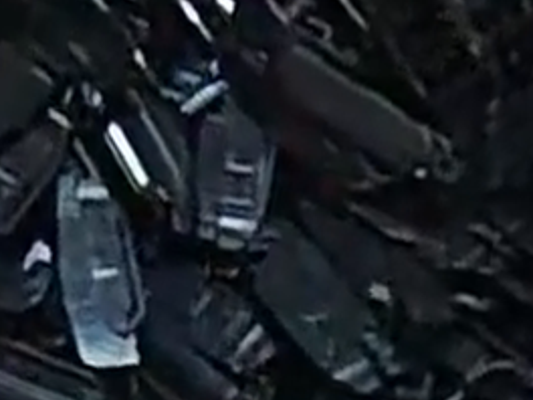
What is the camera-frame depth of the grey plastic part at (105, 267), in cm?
32.9
